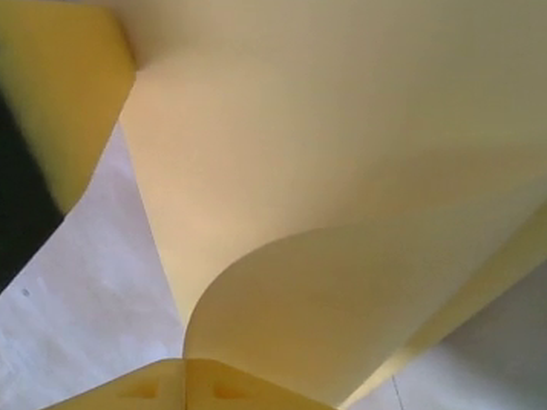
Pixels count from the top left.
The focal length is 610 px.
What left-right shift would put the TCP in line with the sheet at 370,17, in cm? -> Best guess: 2.4cm to the right.
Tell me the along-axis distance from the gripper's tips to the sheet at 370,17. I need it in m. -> 0.011m or so.
